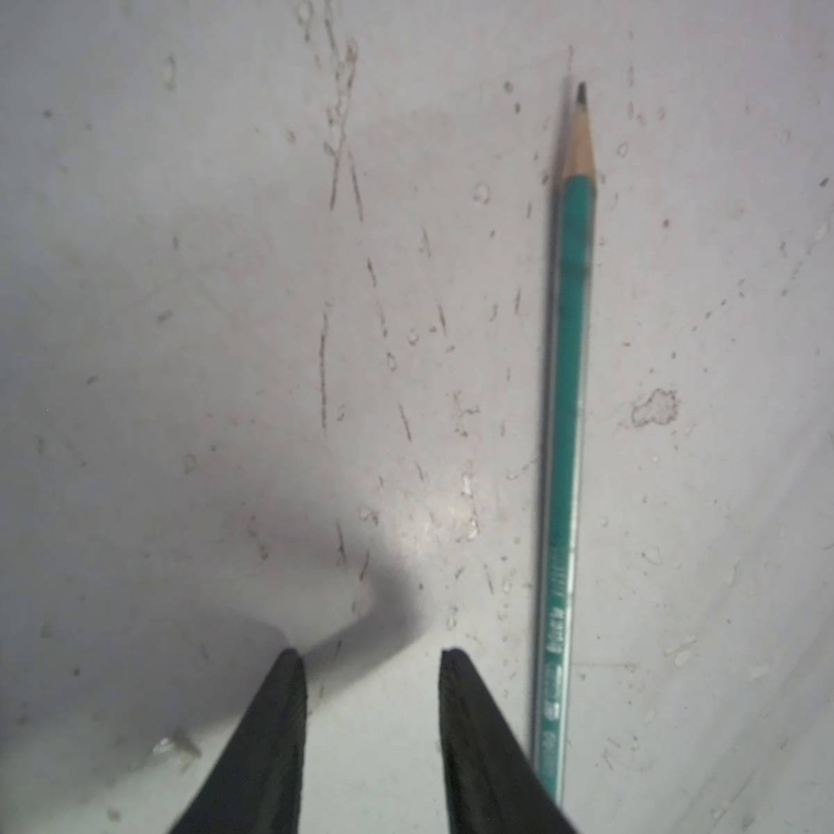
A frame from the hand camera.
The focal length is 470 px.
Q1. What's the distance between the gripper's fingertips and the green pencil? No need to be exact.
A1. Close to 104 mm.

